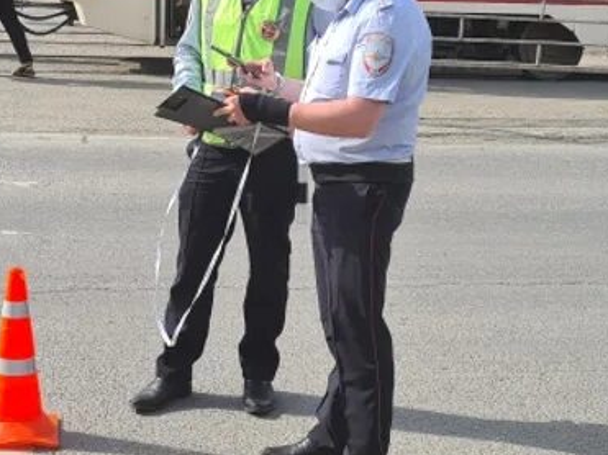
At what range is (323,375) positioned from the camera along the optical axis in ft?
17.3

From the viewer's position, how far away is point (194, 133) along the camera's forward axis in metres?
5.01

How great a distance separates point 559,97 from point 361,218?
33.9 ft

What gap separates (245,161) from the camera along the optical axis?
4536 mm

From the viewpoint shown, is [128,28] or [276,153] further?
[128,28]

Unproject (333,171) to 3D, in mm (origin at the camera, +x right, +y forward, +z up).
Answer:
(87, 3801, 172)

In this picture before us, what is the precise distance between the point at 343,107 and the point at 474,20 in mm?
11471

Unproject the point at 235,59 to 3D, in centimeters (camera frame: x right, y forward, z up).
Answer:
(-23, 419, 57)

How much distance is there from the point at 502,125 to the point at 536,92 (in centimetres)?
237

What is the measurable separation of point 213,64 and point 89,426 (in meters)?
1.38

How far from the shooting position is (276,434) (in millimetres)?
4608

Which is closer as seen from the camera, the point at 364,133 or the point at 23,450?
the point at 364,133

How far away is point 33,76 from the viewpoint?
1316cm

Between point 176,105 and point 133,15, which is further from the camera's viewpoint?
point 133,15

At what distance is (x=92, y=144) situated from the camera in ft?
32.7

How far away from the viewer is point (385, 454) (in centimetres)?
396

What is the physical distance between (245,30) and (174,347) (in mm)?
1239

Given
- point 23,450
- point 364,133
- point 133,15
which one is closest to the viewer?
point 364,133

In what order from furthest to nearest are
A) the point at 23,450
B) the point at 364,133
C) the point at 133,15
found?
the point at 133,15, the point at 23,450, the point at 364,133

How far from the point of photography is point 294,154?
4559 millimetres

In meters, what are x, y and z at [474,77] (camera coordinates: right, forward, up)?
(2.03, 15.11, 1.80)

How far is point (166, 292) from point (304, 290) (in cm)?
72

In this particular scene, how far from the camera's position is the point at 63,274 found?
253 inches
